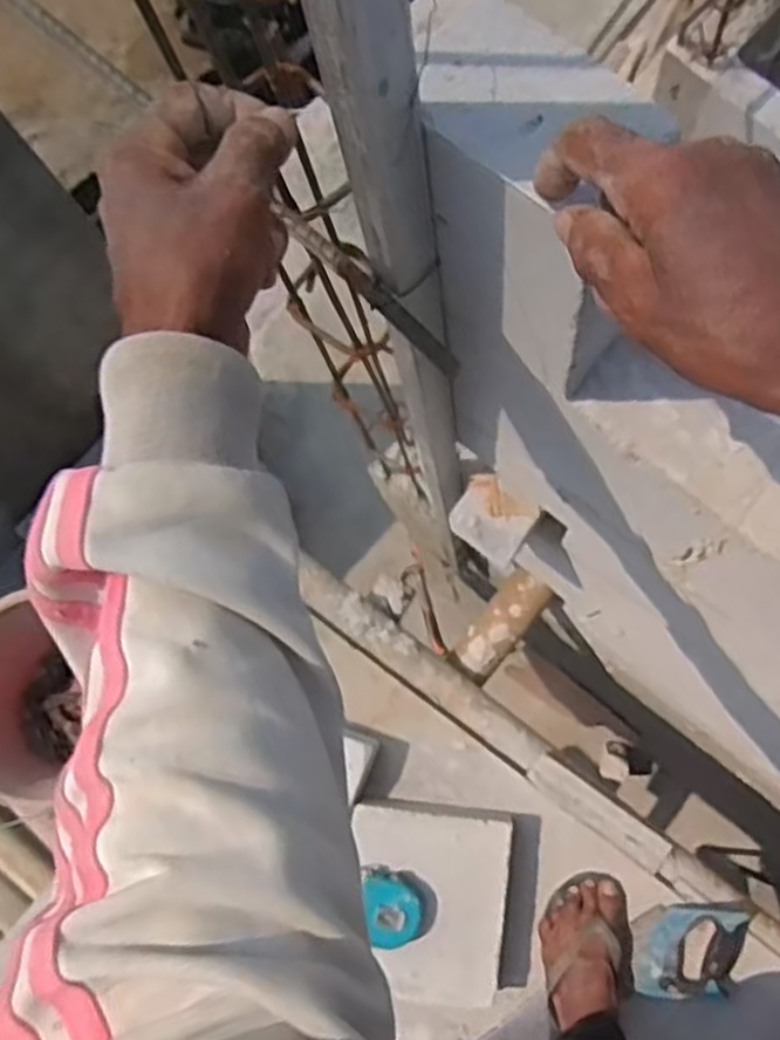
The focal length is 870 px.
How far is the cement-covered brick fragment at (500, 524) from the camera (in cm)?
91.8
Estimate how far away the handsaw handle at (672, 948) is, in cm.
113.7
